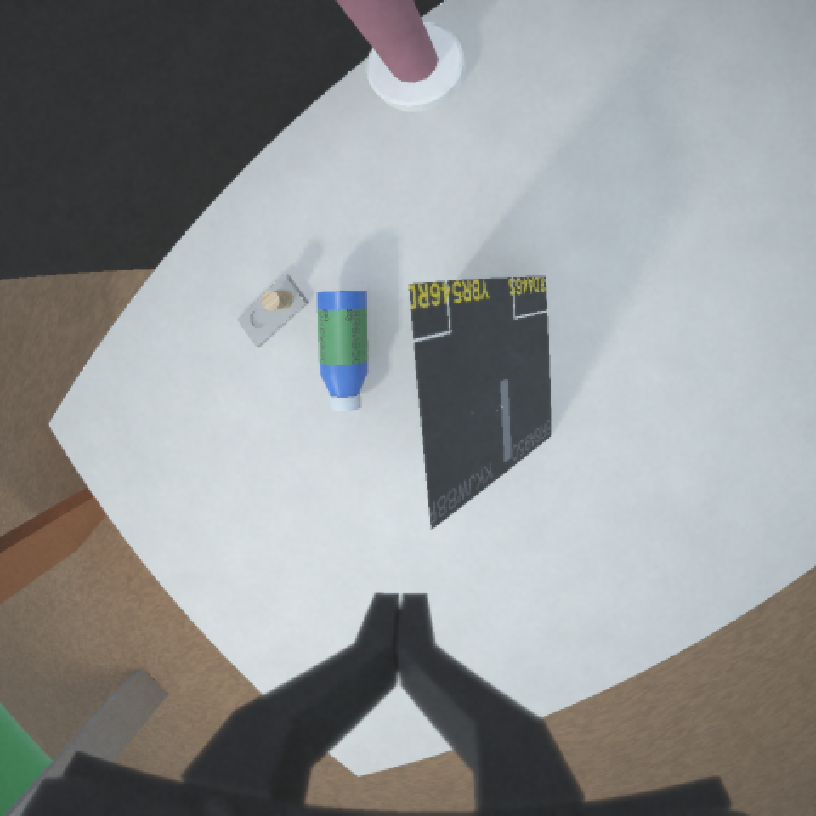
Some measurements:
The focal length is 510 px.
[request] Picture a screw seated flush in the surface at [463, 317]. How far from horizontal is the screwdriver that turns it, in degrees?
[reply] Approx. 24°
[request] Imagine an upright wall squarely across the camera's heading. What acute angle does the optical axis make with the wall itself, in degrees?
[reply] Approx. 20°
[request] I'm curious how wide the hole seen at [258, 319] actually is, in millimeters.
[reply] Approx. 19 mm
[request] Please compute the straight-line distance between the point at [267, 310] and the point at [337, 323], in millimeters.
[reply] Approx. 73 mm
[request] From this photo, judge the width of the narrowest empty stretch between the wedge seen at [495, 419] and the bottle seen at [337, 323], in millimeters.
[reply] Approx. 77 mm
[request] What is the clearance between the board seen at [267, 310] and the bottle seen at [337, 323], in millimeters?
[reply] Approx. 22 mm
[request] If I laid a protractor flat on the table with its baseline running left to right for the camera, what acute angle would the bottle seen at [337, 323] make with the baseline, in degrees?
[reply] Approx. 89°
